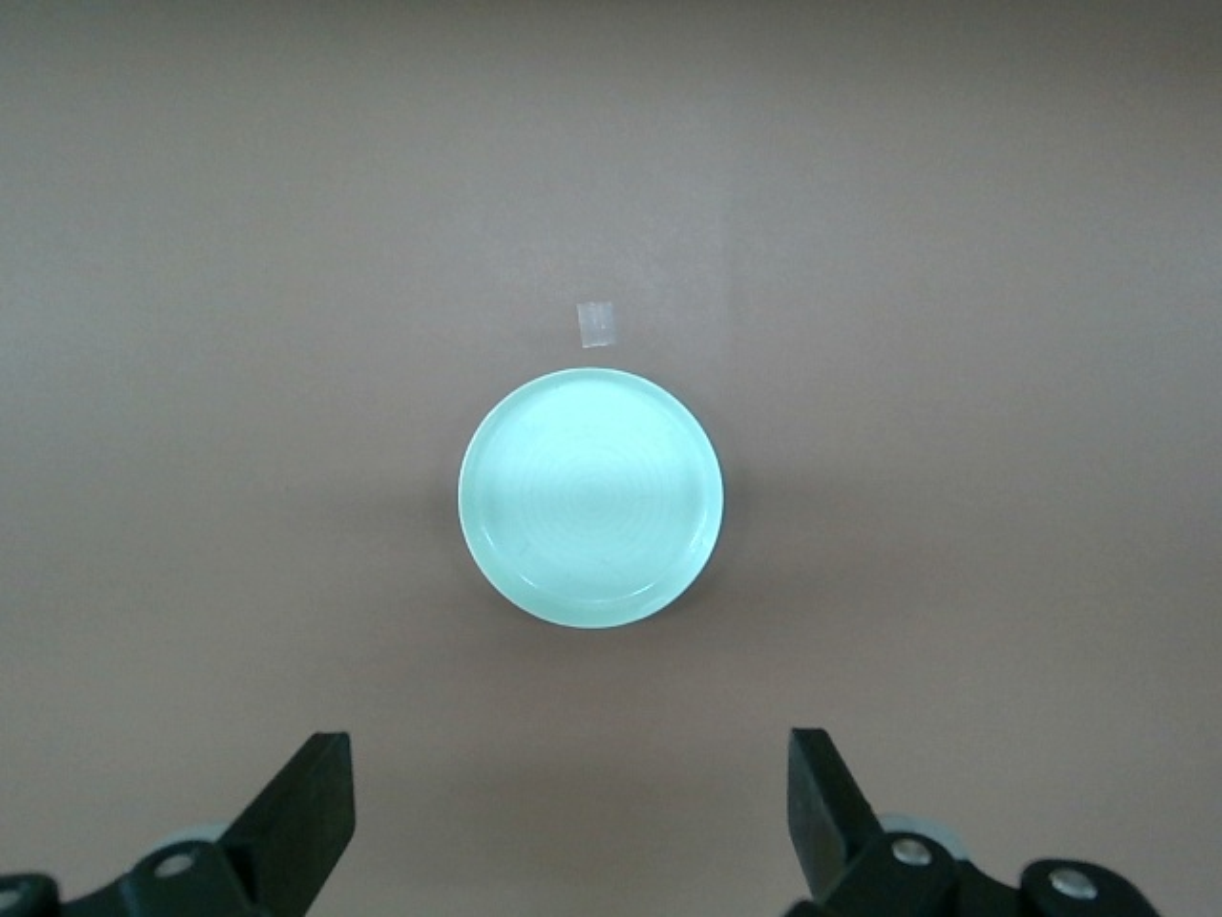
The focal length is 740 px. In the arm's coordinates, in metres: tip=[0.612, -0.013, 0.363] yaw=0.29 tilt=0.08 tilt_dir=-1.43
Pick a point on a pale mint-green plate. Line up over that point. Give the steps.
Pale mint-green plate: pixel (592, 476)
Where the gripper would land: (608, 469)
Error right in the picture ≈ -0.012 m
Error up in the picture ≈ -0.004 m
Picture right, in the arm's axes = (cos(yaw), sin(yaw)) = (cos(0.29), sin(0.29)) = (0.958, 0.286)
Picture up, in the arm's axes = (-sin(yaw), cos(yaw)) = (-0.286, 0.958)
Move = error right * picture right + error up * picture up = -0.012 * (0.958, 0.286) + (-0.004) * (-0.286, 0.958) = (-0.010, -0.007) m
Goal = tip + move = (0.612, -0.013) + (-0.010, -0.007) = (0.602, -0.020) m
Length of the move = sqrt((-0.010)^2 + (-0.007)^2) = 0.012 m
Lined up before the move (within 0.02 m)? 0.012 < 0.02, so yes
